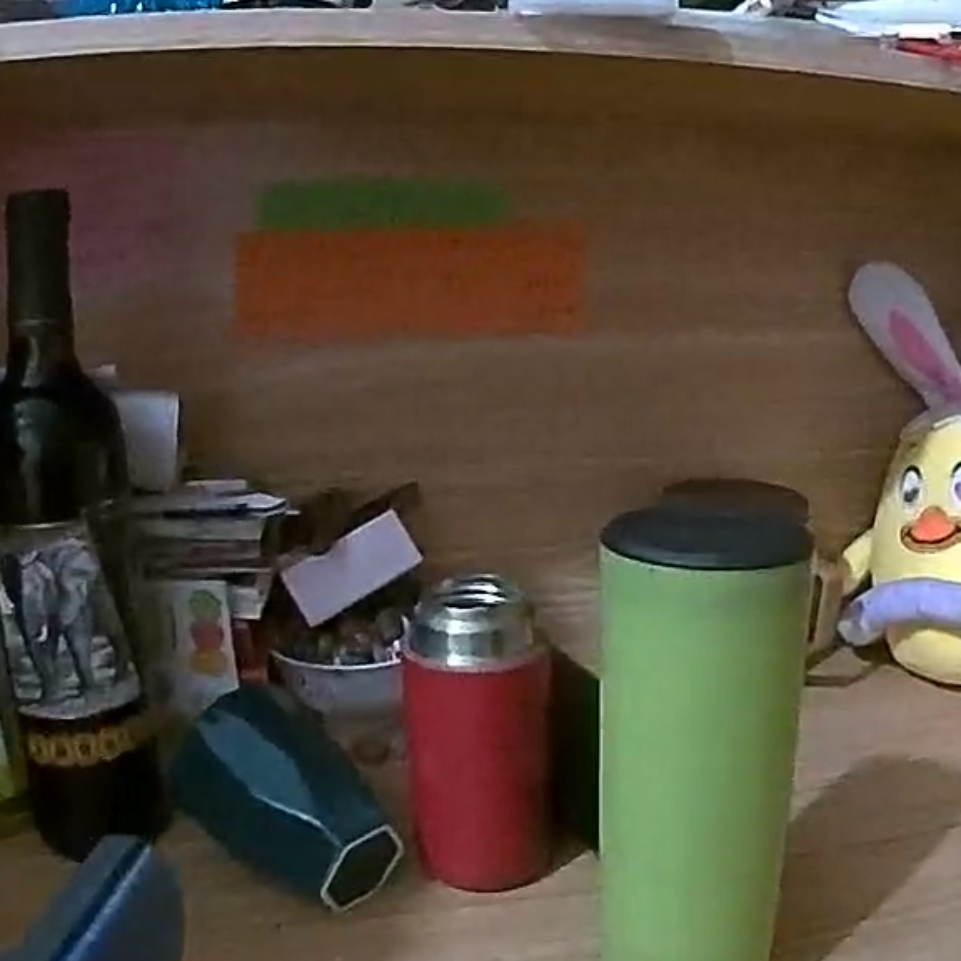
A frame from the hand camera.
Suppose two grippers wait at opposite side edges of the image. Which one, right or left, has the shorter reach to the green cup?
Right.

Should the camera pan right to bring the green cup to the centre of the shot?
Yes.

